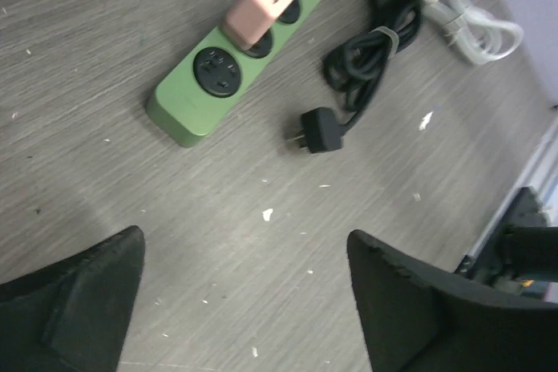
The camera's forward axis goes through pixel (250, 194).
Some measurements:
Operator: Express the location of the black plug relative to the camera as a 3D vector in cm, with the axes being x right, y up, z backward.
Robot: [5.3, 4.4, -26.3]
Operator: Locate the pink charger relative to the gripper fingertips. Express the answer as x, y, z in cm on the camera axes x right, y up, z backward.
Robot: [0.3, 13.0, -6.6]
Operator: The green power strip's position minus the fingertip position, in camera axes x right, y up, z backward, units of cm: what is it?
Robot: [-4.0, 7.3, -7.8]
